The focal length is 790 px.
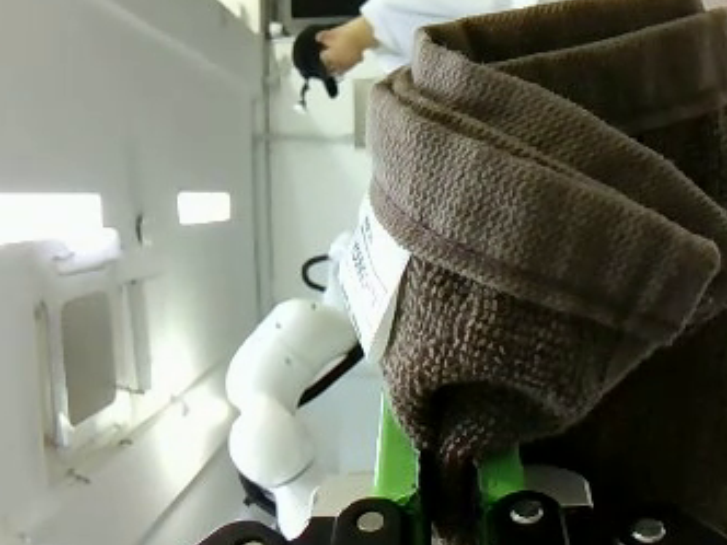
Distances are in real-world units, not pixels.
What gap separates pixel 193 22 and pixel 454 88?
4.788m

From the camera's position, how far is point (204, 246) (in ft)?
15.288

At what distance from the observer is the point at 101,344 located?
3.338 m

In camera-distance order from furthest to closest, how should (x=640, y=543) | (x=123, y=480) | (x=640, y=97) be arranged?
(x=123, y=480)
(x=640, y=97)
(x=640, y=543)

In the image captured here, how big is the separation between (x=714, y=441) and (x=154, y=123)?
13.469 ft

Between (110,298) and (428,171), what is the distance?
352.2 centimetres

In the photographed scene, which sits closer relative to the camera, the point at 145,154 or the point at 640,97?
the point at 640,97

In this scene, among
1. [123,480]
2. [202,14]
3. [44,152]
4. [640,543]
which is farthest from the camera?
[202,14]

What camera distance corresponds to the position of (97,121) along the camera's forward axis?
131.96 inches

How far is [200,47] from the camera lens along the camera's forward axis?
465.3cm

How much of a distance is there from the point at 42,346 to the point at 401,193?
118.05 inches

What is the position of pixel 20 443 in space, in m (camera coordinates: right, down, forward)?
(-1.211, 0.622, 2.626)

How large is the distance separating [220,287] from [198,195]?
0.631m

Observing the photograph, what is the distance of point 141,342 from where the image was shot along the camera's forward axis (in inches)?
147.37

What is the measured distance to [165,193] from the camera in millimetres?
4130

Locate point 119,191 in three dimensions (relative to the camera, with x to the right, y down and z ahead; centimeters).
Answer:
(-113.3, -35.7, 358.0)

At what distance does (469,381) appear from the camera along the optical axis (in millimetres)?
117

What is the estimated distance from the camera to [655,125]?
0.401 feet

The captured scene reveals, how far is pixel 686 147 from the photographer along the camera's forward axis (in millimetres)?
123

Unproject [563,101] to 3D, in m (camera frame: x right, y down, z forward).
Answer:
(0.029, -0.025, 0.113)

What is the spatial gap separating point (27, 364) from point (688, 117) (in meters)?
2.930

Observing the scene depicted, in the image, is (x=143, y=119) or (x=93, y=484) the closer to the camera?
(x=93, y=484)

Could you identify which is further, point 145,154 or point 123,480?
point 145,154
